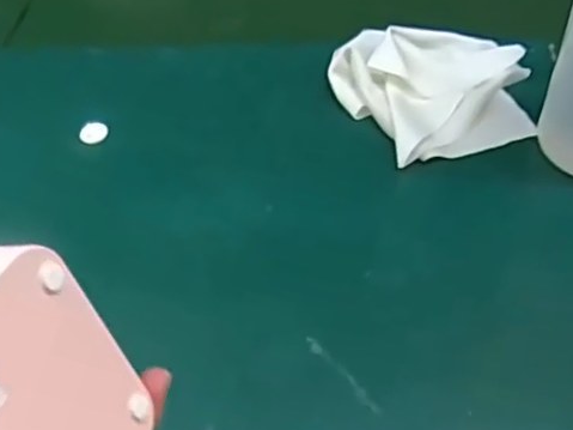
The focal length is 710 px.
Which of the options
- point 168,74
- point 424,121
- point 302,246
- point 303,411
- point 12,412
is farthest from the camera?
point 168,74

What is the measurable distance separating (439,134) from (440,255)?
0.099m

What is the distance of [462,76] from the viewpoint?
0.516 m

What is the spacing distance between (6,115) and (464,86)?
338 millimetres

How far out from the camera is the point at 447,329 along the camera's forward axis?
1.291 feet

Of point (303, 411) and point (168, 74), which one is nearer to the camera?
point (303, 411)

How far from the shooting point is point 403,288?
416 mm

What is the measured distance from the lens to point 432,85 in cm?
51.4

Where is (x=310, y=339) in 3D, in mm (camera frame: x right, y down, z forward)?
(13, 69, 398)

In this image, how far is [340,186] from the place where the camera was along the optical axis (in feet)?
1.557

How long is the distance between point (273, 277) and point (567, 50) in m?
0.220

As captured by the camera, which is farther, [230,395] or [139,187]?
[139,187]

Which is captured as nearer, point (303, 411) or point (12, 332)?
point (12, 332)

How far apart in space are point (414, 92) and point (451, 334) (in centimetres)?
19.5

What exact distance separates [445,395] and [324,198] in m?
0.155

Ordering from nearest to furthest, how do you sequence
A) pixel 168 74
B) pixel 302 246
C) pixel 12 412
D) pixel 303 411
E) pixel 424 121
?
pixel 12 412
pixel 303 411
pixel 302 246
pixel 424 121
pixel 168 74

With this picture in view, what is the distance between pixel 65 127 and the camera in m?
0.521

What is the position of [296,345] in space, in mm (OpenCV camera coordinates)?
(5, 73, 396)

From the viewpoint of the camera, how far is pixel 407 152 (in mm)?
469

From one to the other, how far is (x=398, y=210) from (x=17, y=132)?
0.924 ft

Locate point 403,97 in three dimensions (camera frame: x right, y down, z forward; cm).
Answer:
(8.3, -8.3, 50.9)

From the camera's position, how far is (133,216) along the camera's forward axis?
1.526 ft

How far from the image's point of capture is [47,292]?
0.234 metres
